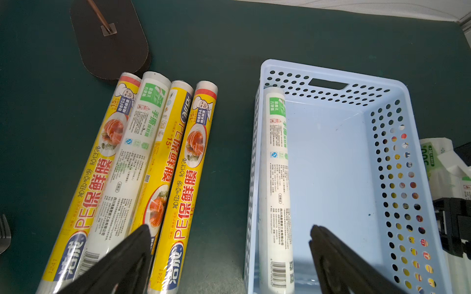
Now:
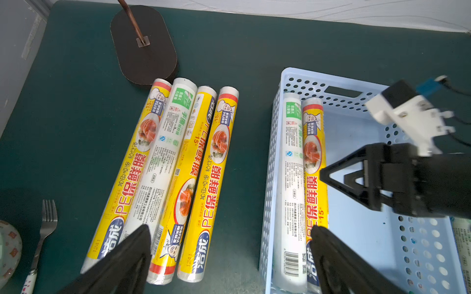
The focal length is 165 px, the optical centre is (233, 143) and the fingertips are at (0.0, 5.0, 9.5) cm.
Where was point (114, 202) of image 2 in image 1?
[73, 215]
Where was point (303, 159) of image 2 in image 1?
[288, 159]
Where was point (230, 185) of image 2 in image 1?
[207, 190]
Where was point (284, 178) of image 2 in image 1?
[269, 182]
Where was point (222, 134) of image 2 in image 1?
[197, 134]
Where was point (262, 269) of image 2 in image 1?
[246, 281]
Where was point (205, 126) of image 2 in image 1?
[179, 125]
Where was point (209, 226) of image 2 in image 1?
[183, 237]
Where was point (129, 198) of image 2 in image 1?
[92, 210]
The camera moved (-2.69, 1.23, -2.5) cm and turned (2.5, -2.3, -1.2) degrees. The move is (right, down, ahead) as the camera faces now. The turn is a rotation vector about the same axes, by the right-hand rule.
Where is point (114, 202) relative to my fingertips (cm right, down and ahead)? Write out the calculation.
Match in image 1: (73, 215)
Lens distortion: small
With the camera's turn undone = (73, 215) rotated by (-2.5, 2.3, 1.2) degrees = (81, 218)
Parallax in x = 81 - 114 = -33 px
Pixels from centre = 81 - 233 = -152 px
Depth = (focal length * move right - pixels from centre * move ahead) / parallax = (165 * (-2.69) - (-152) * (-2.5)) / (-33) = (-443.85 - 380) / (-33) = -823.85 / (-33) = 25.0 cm
Right of the camera: about -18.1 cm
Down from the camera: about 8.4 cm
Offset = (right, down, depth) - fingertips = (-18.1, 8.4, 25.0) - (0.0, 5.0, 9.5) = (-18.1, 3.4, 15.5) cm
Is that point where the fingertips would close? no
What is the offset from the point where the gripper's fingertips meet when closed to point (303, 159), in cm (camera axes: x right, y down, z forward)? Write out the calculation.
Match in image 1: (288, 159)
Lens distortion: small
With the camera's turn undone = (288, 159) rotated by (-2.5, 2.3, 1.2) degrees = (295, 168)
Parallax in y = 168 - 159 = 9 px, too small to triangulate
Estimated depth: about 27.9 cm
Right of the camera: about 11.8 cm
Down from the camera: about 2.5 cm
Offset = (right, down, depth) - fingertips = (11.8, 2.5, 27.9) - (0.0, 5.0, 9.5) = (11.8, -2.5, 18.4) cm
Is that point where the fingertips would close? no
